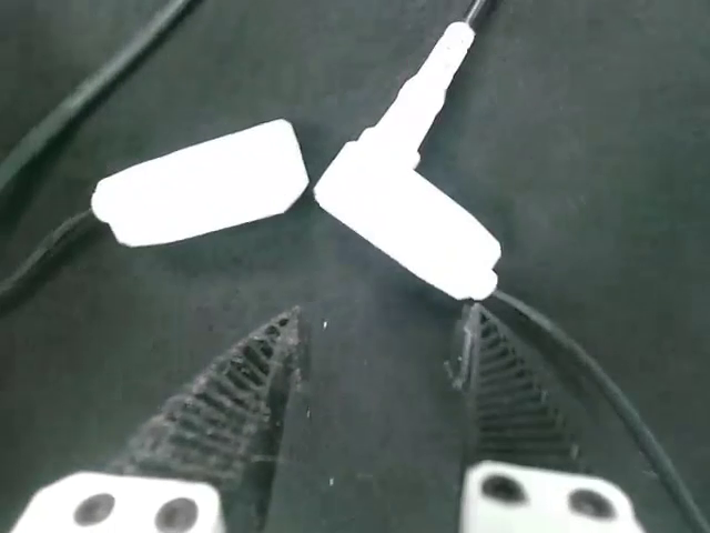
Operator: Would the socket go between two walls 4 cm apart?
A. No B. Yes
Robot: B
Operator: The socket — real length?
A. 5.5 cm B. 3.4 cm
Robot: A
